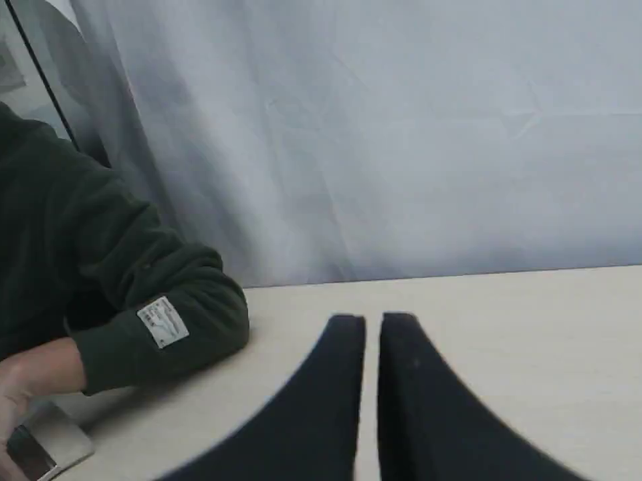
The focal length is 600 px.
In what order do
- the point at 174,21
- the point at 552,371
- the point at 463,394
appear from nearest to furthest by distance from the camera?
the point at 463,394 < the point at 552,371 < the point at 174,21

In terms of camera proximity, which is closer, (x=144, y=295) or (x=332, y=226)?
(x=144, y=295)

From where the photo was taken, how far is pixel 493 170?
2.357 ft

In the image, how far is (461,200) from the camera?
0.756m

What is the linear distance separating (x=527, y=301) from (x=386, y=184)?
0.785 ft

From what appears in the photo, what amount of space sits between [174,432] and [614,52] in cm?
61.3

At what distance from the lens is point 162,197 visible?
98.0 centimetres

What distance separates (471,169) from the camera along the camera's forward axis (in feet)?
2.393

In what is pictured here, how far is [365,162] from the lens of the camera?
0.789m

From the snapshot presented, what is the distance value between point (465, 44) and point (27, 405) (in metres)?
0.578

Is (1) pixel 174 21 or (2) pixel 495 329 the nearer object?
(2) pixel 495 329

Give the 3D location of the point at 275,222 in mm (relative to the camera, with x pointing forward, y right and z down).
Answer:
(902, -68, -28)

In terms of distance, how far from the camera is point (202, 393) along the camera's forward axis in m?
0.721

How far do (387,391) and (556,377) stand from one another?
50.0cm

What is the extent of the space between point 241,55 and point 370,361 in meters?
0.738

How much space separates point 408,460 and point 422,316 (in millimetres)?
661

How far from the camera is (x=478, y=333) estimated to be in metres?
0.647

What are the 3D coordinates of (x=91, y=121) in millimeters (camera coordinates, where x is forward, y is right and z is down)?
(988, -366, -192)

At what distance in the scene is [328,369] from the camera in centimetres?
9.1

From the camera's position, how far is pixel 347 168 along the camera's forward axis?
80.5 centimetres

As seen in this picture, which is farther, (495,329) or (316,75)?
(316,75)

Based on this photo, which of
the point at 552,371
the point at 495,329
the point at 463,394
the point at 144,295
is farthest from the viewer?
the point at 144,295

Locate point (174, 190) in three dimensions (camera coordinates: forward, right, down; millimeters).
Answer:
(958, -230, -80)
